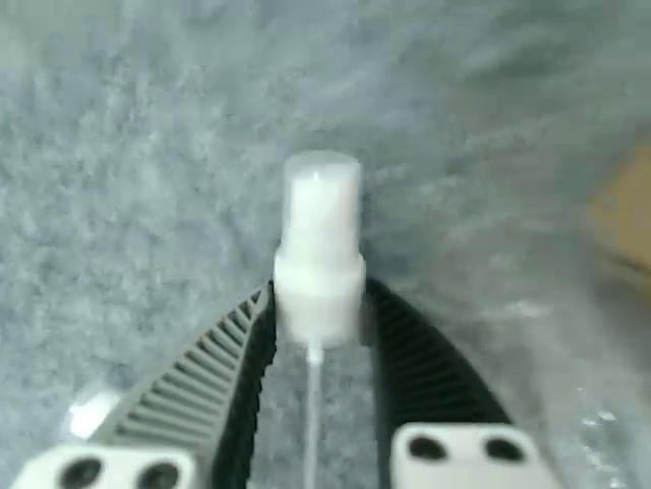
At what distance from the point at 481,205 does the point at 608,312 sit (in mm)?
51

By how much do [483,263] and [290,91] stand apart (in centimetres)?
7.6

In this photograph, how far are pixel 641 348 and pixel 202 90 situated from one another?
15.0cm

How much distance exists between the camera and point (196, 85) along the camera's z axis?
12.7 centimetres

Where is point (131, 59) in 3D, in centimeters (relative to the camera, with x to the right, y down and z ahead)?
(-5.2, -5.2, 12.6)

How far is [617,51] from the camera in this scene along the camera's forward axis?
0.396 ft

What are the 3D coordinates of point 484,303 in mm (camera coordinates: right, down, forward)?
(50, 17, 142)

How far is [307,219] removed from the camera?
112 mm

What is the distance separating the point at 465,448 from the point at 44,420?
0.140 metres

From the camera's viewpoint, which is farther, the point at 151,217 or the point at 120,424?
the point at 151,217

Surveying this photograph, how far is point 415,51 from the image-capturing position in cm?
12.4

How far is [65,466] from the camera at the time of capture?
0.225 ft

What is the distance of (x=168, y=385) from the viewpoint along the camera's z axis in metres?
0.090

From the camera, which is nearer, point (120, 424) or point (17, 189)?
point (120, 424)

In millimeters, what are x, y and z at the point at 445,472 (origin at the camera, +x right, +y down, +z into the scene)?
(18, 33, 69)

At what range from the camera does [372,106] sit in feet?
0.421

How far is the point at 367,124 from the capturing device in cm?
13.0

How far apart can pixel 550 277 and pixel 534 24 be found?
70 mm

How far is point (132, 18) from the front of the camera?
123mm

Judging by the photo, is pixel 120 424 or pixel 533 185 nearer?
pixel 120 424
